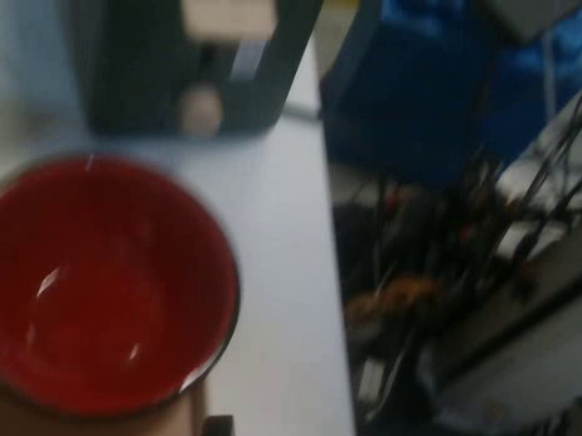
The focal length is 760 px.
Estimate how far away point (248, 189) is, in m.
0.543
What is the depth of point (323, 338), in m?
0.511
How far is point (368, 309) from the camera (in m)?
0.859
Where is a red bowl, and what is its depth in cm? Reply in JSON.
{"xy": [93, 276], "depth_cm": 47.2}
